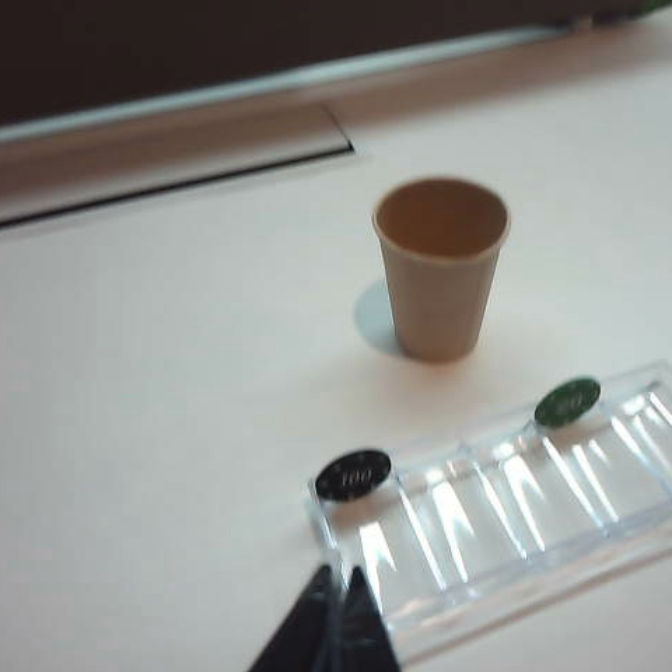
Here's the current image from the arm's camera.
The approach depth from the fingertips to the green chip at pixel (576, 395) is about 21 cm.
The left-right offset of the cup at pixel (441, 227) with respect to the end effector is 3 cm right.
Aligning the TCP with the green chip at pixel (576, 395) requires a shift to the right.
